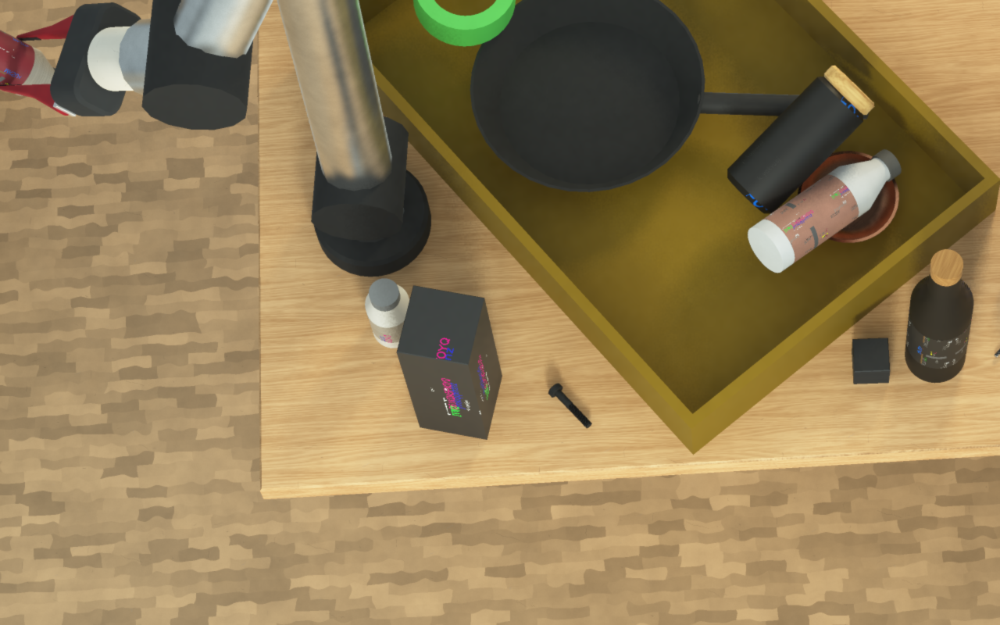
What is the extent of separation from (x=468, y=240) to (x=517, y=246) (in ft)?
0.26

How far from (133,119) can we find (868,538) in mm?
1104

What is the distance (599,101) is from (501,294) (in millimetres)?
232

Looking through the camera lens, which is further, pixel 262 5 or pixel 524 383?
pixel 524 383

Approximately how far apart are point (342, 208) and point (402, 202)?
6.5cm

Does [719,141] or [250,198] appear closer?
[719,141]

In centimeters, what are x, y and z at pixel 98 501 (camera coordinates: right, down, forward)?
(-49.9, 23.5, 386.7)

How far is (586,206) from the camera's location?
10.402 feet

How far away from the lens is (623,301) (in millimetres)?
3128

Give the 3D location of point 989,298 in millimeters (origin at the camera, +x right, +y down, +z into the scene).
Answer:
(488, -14, 3100)

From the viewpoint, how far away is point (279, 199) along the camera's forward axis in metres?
3.21

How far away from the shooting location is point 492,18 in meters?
3.16

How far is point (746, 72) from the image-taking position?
3212 mm

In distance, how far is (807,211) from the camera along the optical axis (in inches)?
120.39

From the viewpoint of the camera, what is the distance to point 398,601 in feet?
12.42

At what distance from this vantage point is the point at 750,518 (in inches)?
149.18
